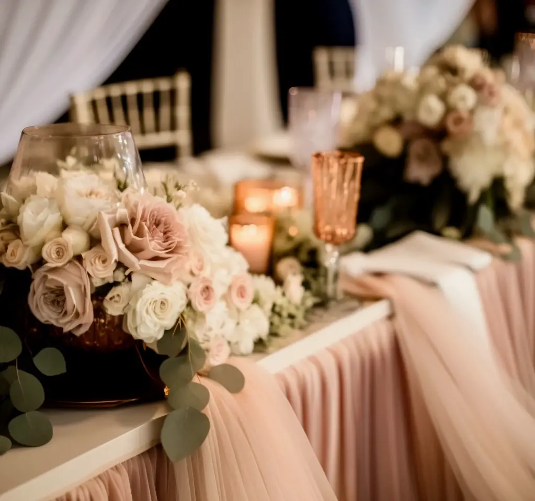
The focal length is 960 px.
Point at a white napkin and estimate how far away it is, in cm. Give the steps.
Pixel: (428, 274)
Edges: (349, 254), (481, 303)
Size in pixels = sqrt((481 - 349)^2 + (303 - 254)^2) = 141 px
Physical size: about 19.3 cm
Distance from the camera = focal length * physical size / size in pixels = 960 * 19.3 / 141 = 131.4 cm
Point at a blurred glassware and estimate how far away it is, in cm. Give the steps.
Pixel: (335, 208)
Edges: (329, 300), (339, 151)
Size in pixels = sqrt((339 - 329)^2 + (300 - 151)^2) = 149 px
Physical size: about 18.9 cm
Distance from the camera = focal length * physical size / size in pixels = 960 * 18.9 / 149 = 121.8 cm
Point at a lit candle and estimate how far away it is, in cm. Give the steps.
Pixel: (252, 239)
Edges: (243, 213), (264, 272)
Size in pixels = sqrt((264 - 243)^2 + (272 - 213)^2) = 63 px
Physical size: about 8.0 cm
Distance from the camera = focal length * physical size / size in pixels = 960 * 8.0 / 63 = 121.9 cm
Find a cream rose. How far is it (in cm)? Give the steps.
Pixel: (63, 297)
Edges: (43, 266), (83, 332)
Size in pixels = sqrt((83 - 43)^2 + (332 - 266)^2) = 77 px
Physical size: about 7.8 cm
Distance from the camera = focal length * physical size / size in pixels = 960 * 7.8 / 77 = 97.2 cm
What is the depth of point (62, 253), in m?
0.965
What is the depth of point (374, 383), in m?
1.246
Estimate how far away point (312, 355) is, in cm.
117.0
